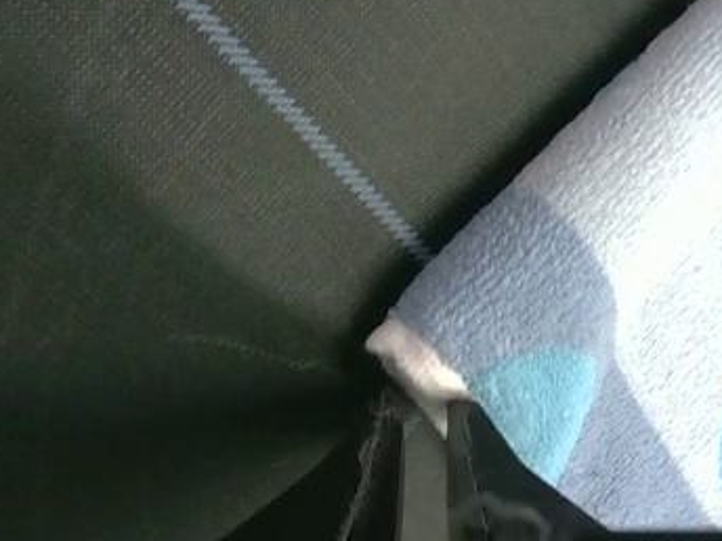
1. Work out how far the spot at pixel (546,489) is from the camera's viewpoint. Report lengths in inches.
3.7 inches
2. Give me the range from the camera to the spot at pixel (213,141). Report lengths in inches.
5.0 inches
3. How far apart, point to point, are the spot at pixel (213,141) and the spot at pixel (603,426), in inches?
3.9 inches
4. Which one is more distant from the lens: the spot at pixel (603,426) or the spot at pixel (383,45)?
The spot at pixel (603,426)
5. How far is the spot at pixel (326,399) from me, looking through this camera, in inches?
5.7 inches
